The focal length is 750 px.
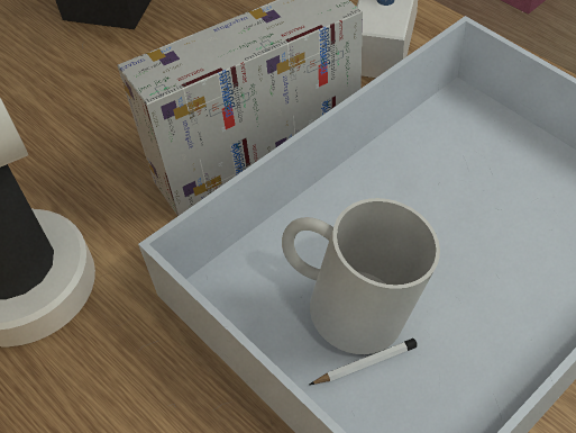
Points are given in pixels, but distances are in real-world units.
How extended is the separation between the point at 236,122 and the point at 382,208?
0.165m

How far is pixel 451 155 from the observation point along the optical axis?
2.388 feet

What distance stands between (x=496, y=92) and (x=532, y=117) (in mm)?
47

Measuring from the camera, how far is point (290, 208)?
699 mm

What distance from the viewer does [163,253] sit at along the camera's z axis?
0.612 meters

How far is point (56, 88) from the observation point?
0.826 metres

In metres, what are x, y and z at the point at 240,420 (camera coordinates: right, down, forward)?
(-0.036, 0.157, 0.575)

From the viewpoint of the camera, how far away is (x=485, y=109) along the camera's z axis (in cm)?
76.5

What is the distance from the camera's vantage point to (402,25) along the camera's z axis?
77.0 cm

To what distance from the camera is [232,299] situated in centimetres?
64.0

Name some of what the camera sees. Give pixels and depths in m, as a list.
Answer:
- pencil [366,361]: 0.587 m
- box [241,89]: 0.633 m
- mug [378,255]: 0.612 m

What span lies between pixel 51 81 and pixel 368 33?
1.140 ft

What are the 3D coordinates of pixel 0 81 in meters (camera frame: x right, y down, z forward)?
(-0.310, -0.145, 0.838)

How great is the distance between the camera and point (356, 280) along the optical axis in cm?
51.8
